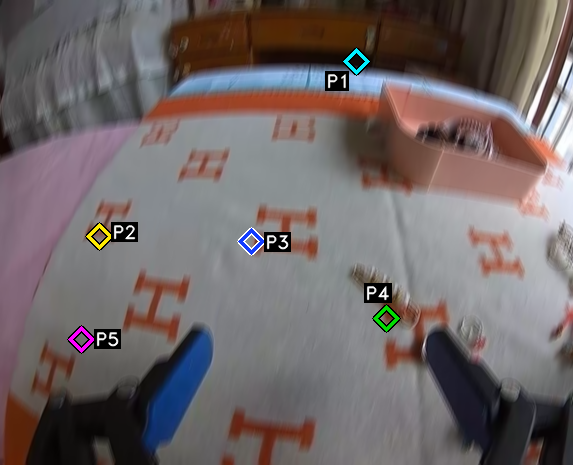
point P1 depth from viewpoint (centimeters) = 96.1
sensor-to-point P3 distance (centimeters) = 20.2
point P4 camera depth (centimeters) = 15.8
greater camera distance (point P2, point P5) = point P2
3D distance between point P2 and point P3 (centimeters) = 14.8
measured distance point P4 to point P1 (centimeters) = 111.7
